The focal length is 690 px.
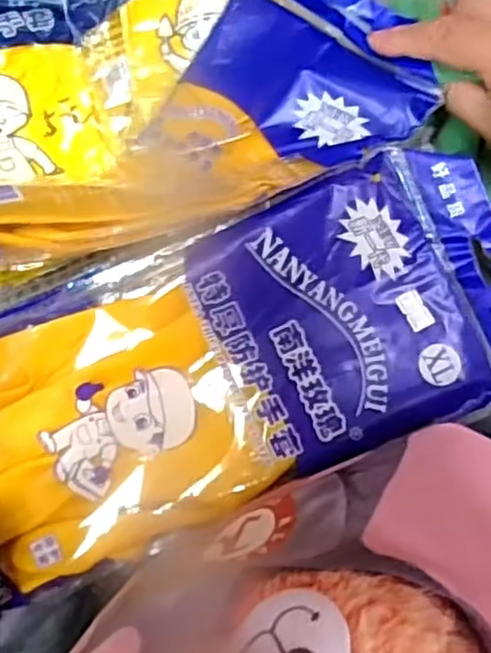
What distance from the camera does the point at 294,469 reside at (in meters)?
0.368

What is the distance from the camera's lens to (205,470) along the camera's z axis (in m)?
0.371

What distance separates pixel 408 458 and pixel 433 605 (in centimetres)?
7.6

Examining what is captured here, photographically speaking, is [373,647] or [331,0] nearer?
[373,647]

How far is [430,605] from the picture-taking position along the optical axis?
0.658ft

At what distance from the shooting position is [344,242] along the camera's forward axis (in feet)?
1.215

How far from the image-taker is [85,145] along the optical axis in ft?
1.434

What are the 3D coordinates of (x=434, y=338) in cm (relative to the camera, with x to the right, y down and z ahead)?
(10.0, 0.6, 37.4)

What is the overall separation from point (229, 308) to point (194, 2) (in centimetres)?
19.7

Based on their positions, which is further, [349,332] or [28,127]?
[28,127]

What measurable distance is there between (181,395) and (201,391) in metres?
0.011

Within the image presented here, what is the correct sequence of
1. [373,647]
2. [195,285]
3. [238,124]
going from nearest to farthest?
[373,647] → [195,285] → [238,124]

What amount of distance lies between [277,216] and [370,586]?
201 millimetres

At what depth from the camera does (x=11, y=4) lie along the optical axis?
1.328 feet

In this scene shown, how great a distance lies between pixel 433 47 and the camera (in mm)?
364

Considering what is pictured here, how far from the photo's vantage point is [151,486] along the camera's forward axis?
0.372 meters

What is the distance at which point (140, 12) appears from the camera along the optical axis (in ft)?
1.358

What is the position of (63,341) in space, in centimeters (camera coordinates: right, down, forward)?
(-9.8, 0.8, 37.1)

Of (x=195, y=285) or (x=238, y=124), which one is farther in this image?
(x=238, y=124)

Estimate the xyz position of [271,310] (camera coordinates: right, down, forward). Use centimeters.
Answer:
(1.4, -0.9, 37.3)

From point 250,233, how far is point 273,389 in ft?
0.275

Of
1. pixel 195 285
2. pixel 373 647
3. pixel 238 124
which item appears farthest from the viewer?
pixel 238 124

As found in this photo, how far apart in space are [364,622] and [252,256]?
201mm
